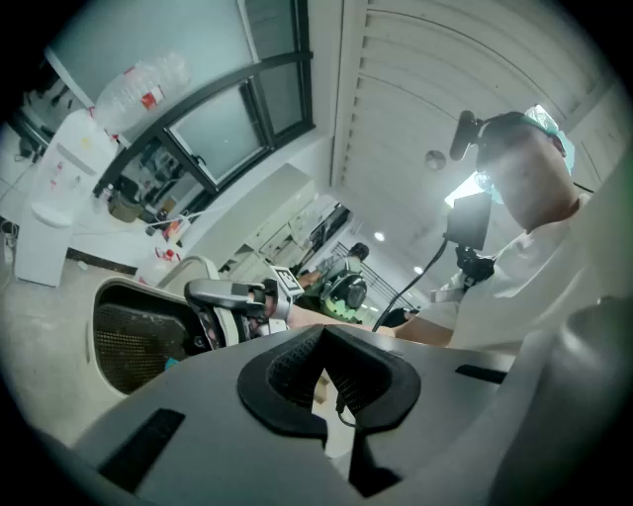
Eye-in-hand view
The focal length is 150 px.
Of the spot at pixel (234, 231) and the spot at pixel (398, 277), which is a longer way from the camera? the spot at pixel (398, 277)
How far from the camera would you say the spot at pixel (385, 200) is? approx. 2.31 m
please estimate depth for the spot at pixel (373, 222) approx. 3.05 m
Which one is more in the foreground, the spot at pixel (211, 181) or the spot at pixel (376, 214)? the spot at pixel (211, 181)
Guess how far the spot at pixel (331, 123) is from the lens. approx. 1.54 m
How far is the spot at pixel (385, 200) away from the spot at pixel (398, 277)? approx. 2.54 m
